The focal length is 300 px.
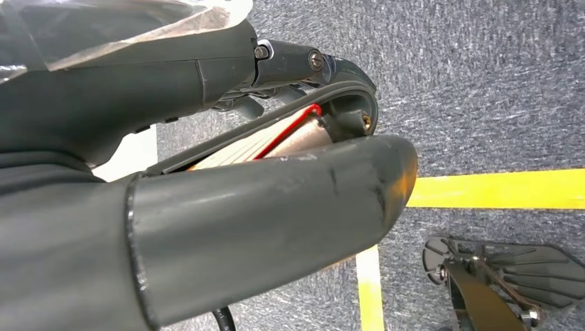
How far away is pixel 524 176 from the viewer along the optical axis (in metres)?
0.518

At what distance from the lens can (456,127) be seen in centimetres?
58.8

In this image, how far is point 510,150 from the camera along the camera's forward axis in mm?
531

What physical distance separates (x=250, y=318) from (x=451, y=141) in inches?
33.28

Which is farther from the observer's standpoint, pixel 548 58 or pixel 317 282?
pixel 317 282

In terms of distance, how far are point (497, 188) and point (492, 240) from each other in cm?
9.8

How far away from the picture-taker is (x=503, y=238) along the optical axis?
0.540 meters

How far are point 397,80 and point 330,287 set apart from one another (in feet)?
1.837

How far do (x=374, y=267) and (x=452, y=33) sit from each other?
54.3 centimetres

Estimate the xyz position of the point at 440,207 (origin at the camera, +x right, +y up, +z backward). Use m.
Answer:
(0.304, -0.091, -0.611)

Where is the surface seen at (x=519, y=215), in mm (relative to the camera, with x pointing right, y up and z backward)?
(403, -93, -524)

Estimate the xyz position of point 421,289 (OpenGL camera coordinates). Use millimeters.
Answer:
(278, -275, -641)

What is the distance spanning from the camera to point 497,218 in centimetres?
54.6

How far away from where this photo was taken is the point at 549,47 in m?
0.494

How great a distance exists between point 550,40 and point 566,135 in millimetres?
161

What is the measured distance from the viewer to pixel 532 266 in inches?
19.61

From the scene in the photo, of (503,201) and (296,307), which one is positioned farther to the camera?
(296,307)

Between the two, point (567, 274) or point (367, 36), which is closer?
point (567, 274)

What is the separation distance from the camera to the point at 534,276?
496 millimetres

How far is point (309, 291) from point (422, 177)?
1.515 feet

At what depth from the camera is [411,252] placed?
0.653 meters
